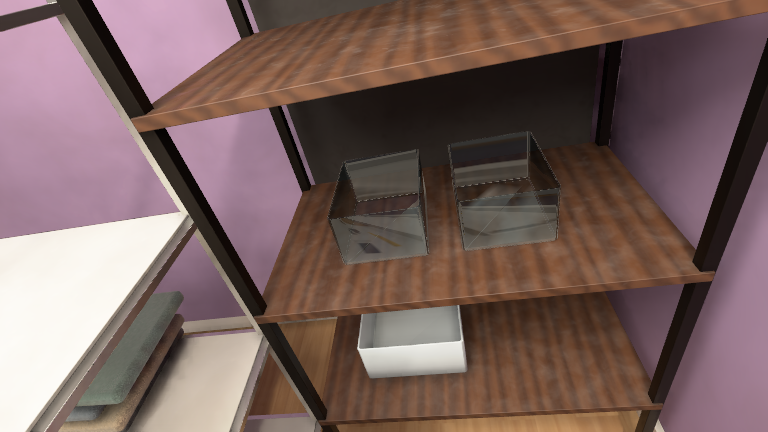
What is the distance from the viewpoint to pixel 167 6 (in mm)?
1163

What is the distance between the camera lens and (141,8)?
1.170 meters

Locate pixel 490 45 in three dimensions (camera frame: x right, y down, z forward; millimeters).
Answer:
(148, -236, 551)

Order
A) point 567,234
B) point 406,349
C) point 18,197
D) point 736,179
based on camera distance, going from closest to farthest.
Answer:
point 736,179 → point 567,234 → point 406,349 → point 18,197

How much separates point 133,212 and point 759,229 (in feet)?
6.411

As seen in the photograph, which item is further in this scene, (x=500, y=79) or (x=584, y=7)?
(x=500, y=79)

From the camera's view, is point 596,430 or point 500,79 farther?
point 596,430

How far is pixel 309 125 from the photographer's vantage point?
132.2 centimetres

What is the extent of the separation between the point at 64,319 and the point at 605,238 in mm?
1076

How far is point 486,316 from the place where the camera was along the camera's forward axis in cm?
139.8

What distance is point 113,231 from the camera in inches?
35.22

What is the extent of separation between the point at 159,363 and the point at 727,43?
1.500 m

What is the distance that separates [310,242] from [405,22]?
0.616m

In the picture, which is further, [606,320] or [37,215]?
[37,215]

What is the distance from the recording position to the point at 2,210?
1.674 metres

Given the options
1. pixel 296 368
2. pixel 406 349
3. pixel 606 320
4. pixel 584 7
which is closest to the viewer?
pixel 584 7

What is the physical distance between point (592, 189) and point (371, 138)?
0.686 m

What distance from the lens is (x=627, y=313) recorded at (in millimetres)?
1389

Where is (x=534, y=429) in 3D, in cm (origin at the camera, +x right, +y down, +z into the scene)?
(52.8, 74.9, 139.5)

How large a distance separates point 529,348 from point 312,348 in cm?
102.4

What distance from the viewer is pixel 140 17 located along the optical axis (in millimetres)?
1185

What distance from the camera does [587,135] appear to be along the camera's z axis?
1.290 metres

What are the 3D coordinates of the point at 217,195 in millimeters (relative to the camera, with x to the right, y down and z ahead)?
(-656, -81, 1566)
